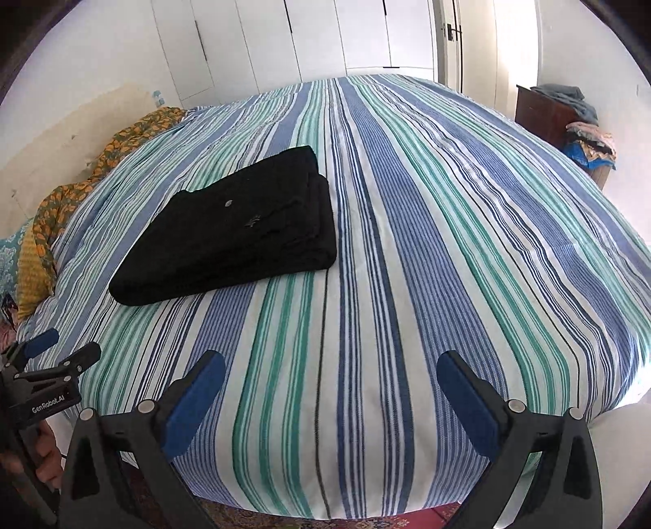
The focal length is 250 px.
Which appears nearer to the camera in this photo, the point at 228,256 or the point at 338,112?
the point at 228,256

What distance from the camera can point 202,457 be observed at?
140 mm

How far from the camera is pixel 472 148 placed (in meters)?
0.383

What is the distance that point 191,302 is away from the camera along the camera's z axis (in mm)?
264

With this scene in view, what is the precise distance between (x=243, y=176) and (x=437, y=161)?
31.4cm

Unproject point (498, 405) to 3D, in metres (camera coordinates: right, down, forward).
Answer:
(0.057, 0.042, 0.062)

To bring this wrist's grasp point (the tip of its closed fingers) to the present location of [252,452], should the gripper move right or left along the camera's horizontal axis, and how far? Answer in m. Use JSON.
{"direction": "left", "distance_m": 0.054}

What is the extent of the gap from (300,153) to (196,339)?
0.268m

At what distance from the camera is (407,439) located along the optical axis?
0.418 ft

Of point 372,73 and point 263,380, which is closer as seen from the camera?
point 263,380

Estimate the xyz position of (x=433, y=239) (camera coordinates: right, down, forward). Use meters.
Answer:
(0.114, -0.044, 0.252)

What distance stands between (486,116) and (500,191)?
0.468 metres

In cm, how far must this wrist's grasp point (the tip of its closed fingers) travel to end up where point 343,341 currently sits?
6.4

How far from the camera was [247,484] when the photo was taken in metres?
0.133

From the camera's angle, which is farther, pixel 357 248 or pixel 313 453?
pixel 357 248

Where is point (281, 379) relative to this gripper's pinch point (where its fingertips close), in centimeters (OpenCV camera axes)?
(-3.6, 3.8, 4.7)

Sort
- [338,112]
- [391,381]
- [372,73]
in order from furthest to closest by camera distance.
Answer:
[372,73]
[338,112]
[391,381]

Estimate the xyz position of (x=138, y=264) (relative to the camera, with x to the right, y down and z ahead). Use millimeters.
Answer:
(-254, -22, 265)

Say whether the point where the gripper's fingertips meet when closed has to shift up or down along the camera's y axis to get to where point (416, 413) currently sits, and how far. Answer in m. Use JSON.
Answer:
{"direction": "down", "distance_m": 0.049}

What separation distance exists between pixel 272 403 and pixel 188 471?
105mm

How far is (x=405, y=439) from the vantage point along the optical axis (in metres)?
0.128

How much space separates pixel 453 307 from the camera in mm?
191

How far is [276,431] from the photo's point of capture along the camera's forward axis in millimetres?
146

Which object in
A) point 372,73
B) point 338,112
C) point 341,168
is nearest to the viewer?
point 341,168

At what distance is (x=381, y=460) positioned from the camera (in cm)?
12.4

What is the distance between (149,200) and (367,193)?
1.734 feet

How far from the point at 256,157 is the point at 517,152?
1.866ft
